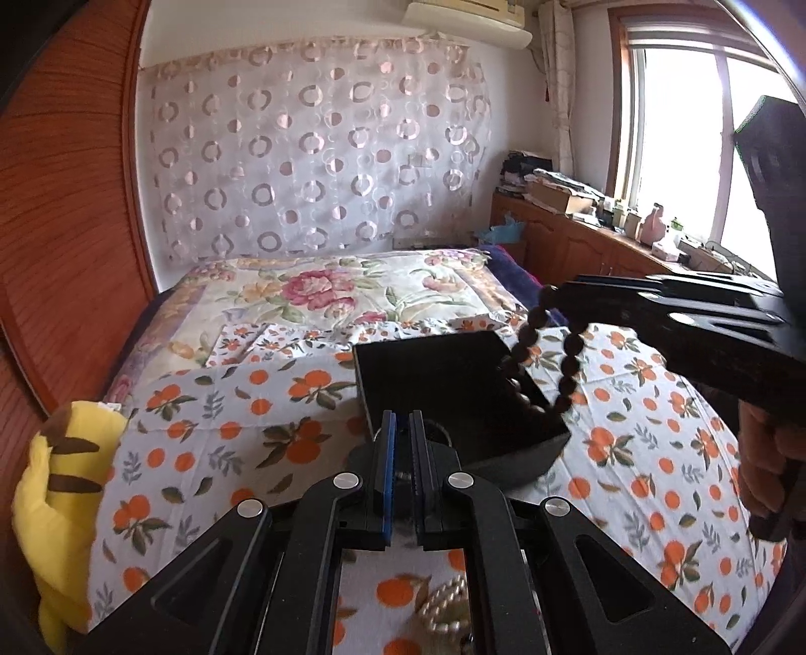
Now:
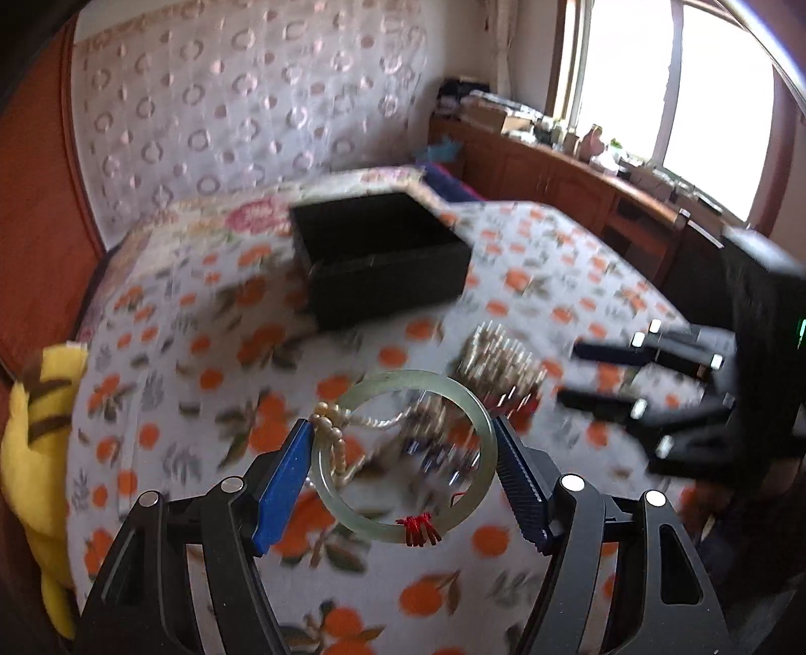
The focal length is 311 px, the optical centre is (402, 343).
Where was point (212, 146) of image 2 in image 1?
[275, 203]
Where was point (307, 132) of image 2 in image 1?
[371, 201]
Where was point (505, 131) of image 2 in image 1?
[568, 213]
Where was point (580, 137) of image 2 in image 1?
[641, 219]
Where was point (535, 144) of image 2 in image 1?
[598, 227]
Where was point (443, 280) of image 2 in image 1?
[534, 468]
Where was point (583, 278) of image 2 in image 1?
[664, 427]
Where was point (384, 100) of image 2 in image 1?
[449, 173]
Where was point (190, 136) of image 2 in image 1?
[255, 188]
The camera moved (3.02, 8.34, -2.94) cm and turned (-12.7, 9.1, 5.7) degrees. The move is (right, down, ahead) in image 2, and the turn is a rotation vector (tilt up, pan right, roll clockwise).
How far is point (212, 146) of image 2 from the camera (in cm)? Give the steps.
Match in image 1: (275, 203)
Lens distortion: too large to triangulate
Depth by eye ≈ 135.4 cm
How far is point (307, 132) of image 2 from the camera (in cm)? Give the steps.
Match in image 1: (371, 201)
Lens distortion: too large to triangulate
Depth by eye ≈ 160.4 cm
